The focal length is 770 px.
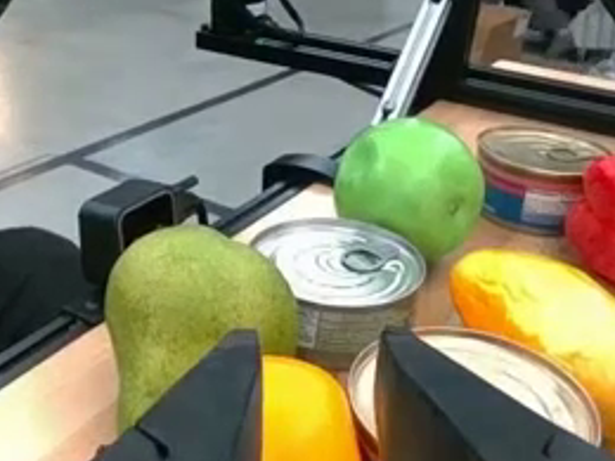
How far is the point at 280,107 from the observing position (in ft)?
9.584

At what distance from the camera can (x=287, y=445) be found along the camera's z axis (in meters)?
0.213

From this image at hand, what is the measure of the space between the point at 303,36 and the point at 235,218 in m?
0.387

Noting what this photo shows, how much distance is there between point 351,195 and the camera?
0.420 metres

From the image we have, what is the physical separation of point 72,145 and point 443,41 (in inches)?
77.30

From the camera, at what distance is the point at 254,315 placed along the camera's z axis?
0.937 feet

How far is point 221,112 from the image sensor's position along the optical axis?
2848mm

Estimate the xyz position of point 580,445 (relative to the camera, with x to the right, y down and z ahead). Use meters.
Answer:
(0.025, 0.020, 0.072)

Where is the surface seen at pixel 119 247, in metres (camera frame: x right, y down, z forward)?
(-0.091, 0.008, 0.362)

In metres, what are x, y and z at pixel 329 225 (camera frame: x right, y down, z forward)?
(0.011, -0.003, 0.403)

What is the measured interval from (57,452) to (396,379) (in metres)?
0.233

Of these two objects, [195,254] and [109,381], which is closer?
[195,254]

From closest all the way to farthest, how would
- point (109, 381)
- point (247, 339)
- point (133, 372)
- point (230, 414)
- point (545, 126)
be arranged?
point (230, 414) < point (247, 339) < point (133, 372) < point (109, 381) < point (545, 126)

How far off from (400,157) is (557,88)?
1.215 feet

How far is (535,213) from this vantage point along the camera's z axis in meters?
0.482

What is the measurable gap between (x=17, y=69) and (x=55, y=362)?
10.038 ft

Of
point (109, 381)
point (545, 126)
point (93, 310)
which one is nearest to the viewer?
point (109, 381)

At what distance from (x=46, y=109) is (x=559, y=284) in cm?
264.0

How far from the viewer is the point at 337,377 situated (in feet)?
1.146

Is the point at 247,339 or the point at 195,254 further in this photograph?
the point at 195,254

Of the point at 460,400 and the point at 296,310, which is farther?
the point at 296,310

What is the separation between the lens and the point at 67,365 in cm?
33.5

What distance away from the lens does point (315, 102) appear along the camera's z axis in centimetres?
300.8
